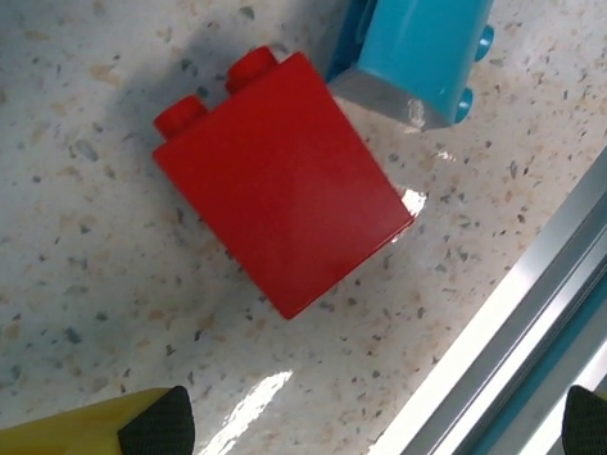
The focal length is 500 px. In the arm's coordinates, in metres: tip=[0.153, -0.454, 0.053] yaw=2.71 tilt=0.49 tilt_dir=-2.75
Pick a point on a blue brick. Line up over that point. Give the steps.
Blue brick: pixel (417, 28)
Going straight down, the gripper lands at: (329, 347)
Error right in the image ~ 0.010 m
Error up in the image ~ 0.073 m
Image right, in the arm's axes = (cos(yaw), sin(yaw)) = (cos(2.71), sin(2.71)) = (-0.908, 0.418)
Image up, in the arm's axes = (-sin(yaw), cos(yaw)) = (-0.418, -0.908)
Move = error right * image right + error up * image up = 0.010 * (-0.908, 0.418) + 0.073 * (-0.418, -0.908) = (-0.040, -0.062) m
New position = tip + move = (0.153, -0.454) + (-0.040, -0.062) = (0.113, -0.516) m
Length of the move = sqrt((-0.040)**2 + (-0.062)**2) = 0.074 m
Lined up before moving (within 0.02 m)? 0.074 >= 0.02, so no
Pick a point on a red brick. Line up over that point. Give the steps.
Red brick: pixel (282, 189)
Going straight down, the gripper lands at: (329, 347)
Error right in the image ~ -0.015 m
Error up in the image ~ 0.043 m
Image right, in the arm's axes = (cos(yaw), sin(yaw)) = (cos(2.71), sin(2.71)) = (-0.908, 0.418)
Image up, in the arm's axes = (-sin(yaw), cos(yaw)) = (-0.418, -0.908)
Move = error right * image right + error up * image up = -0.015 * (-0.908, 0.418) + 0.043 * (-0.418, -0.908) = (-0.004, -0.045) m
New position = tip + move = (0.153, -0.454) + (-0.004, -0.045) = (0.149, -0.499) m
Length of the move = sqrt((-0.004)**2 + (-0.045)**2) = 0.045 m
Lined up before moving (within 0.02 m)? 0.045 >= 0.02, so no
